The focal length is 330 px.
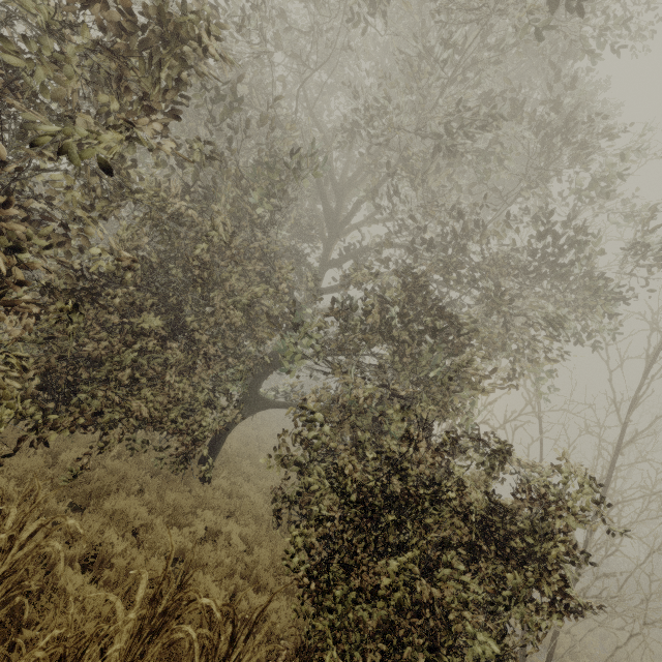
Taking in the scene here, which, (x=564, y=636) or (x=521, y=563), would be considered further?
(x=564, y=636)

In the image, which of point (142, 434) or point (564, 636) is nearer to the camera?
point (142, 434)

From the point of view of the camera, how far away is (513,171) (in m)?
11.0

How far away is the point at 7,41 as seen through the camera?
8.26 feet

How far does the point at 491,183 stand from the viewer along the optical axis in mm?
11523

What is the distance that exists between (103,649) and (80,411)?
10.2 feet

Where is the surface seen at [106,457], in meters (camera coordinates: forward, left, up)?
(7.37, 5.01, -2.82)

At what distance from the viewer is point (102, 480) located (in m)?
6.30

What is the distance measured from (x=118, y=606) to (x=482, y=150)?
8.88m

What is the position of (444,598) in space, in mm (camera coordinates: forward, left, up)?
(3592, -1229, -2901)

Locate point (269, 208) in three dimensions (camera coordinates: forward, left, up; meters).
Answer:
(6.23, 1.16, 2.31)

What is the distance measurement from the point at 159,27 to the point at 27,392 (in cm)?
475

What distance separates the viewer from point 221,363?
764cm

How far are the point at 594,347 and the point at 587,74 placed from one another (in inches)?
243

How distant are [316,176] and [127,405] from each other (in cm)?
509

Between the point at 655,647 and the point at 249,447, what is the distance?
21.2 meters

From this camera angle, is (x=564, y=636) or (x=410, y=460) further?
(x=564, y=636)

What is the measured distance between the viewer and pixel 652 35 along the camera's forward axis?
6.84 meters

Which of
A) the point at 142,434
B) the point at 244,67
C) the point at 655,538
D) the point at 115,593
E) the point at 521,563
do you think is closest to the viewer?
the point at 521,563

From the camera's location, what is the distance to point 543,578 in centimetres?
301

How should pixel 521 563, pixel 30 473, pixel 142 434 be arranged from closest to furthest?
pixel 521 563, pixel 30 473, pixel 142 434

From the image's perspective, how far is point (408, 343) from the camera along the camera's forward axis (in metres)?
5.82

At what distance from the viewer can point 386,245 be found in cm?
775
